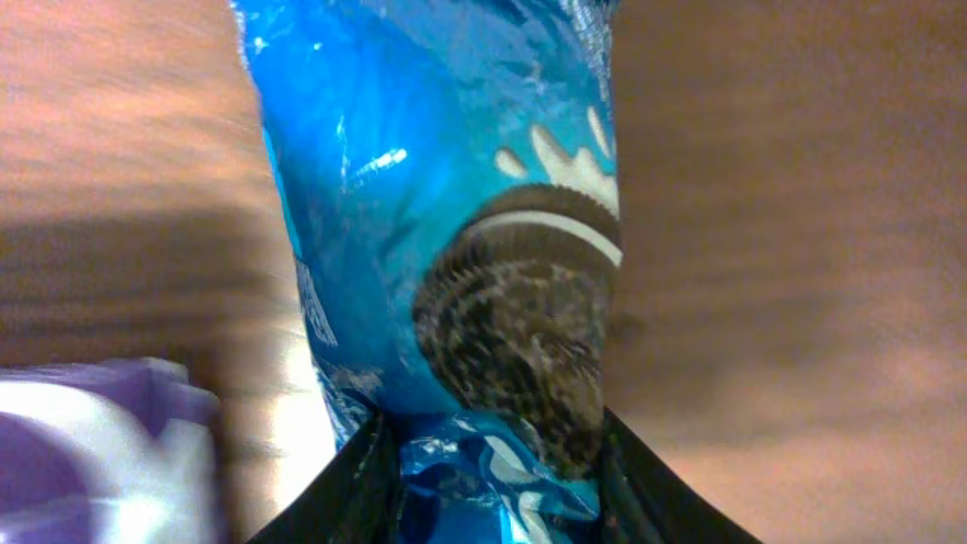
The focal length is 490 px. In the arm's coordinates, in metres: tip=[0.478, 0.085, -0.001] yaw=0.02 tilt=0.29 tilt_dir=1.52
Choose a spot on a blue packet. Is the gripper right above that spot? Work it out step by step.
Blue packet: pixel (434, 98)
Going straight down, the gripper lands at: (478, 450)
Gap right in the picture ≈ -0.006 m
Gap up in the picture ≈ 0.060 m
Picture right, in the arm's axes = (cos(yaw), sin(yaw)) = (cos(0.02), sin(0.02)) = (1.000, 0.020)
Picture up, in the arm's axes = (-sin(yaw), cos(yaw)) = (-0.020, 1.000)
Move = gap right × picture right + gap up × picture up = -0.006 × (1.000, 0.020) + 0.060 × (-0.020, 1.000) = (-0.007, 0.060) m
Target = tip + move = (0.478, 0.085) + (-0.007, 0.060) = (0.471, 0.145) m
Distance to move = √((-0.007)² + 0.060²) = 0.060 m
Lined up (within 0.02 m)? 0.060 ≥ 0.02, so no
